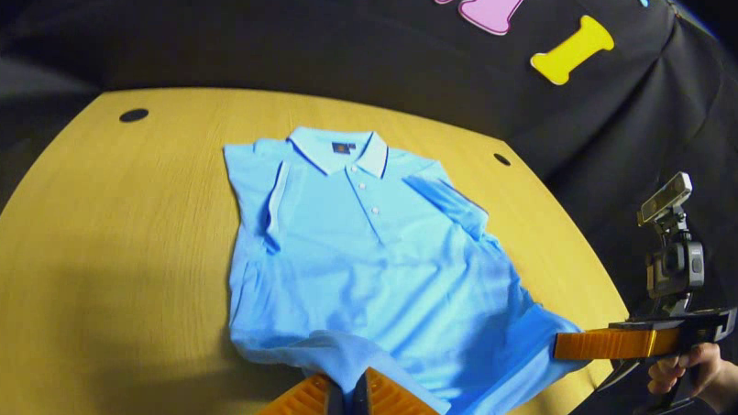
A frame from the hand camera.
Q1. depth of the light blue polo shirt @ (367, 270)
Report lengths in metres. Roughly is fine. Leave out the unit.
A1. 0.30

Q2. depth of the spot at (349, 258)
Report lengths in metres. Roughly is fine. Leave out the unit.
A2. 0.31

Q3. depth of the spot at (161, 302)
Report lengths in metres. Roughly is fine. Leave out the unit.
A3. 0.20

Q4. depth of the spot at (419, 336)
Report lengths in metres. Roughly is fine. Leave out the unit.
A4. 0.26

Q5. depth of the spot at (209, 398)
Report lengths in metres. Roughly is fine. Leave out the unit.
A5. 0.16

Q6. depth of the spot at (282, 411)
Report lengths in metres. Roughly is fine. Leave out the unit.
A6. 0.08

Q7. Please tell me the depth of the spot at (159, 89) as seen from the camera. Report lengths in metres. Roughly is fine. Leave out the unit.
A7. 0.46

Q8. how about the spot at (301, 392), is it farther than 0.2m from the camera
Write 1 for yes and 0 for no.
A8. 0

